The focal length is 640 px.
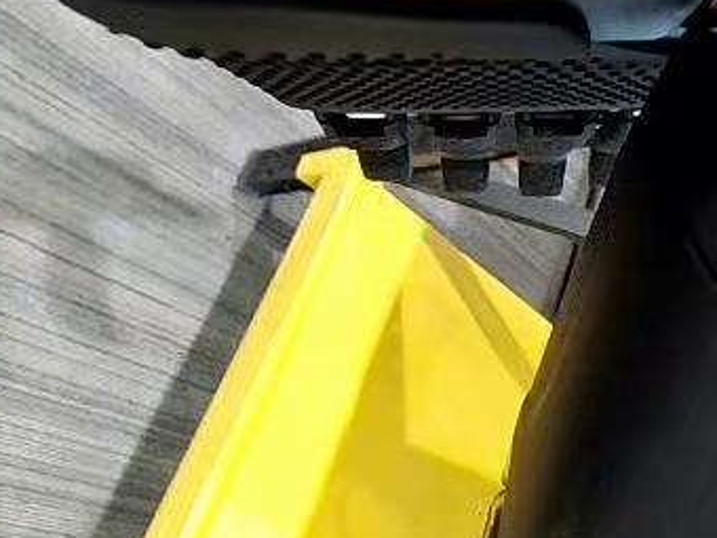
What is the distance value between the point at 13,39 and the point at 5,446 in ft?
1.077

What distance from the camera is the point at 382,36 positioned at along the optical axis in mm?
70

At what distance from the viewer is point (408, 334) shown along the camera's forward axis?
1.937 ft

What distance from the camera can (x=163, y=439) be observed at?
0.665 meters

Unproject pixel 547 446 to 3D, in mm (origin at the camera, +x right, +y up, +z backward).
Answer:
(25, -23, -82)

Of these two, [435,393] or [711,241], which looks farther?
[435,393]

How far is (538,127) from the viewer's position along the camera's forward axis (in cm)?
12.7

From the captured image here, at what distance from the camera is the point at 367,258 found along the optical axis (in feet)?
1.841

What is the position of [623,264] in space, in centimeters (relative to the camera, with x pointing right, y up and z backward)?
(2.9, 0.0, -6.5)

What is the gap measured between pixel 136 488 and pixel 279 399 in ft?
0.708

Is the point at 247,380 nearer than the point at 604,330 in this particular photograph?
No

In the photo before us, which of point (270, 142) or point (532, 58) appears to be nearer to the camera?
point (532, 58)

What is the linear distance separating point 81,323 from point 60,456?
11.2 cm

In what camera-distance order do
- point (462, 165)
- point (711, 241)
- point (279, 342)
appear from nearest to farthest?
point (711, 241)
point (462, 165)
point (279, 342)

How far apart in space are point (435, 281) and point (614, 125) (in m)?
0.487

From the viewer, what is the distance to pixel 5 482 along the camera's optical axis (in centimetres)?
60.2

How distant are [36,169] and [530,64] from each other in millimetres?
594

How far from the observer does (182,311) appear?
672 mm

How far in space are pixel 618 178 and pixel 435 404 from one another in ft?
1.848

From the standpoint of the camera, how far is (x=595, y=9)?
5.9 centimetres

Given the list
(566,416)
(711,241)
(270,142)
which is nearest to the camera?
(711,241)

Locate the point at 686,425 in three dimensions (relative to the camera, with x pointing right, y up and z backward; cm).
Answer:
(3.5, -1.7, -6.3)

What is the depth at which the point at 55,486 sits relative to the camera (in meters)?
0.622
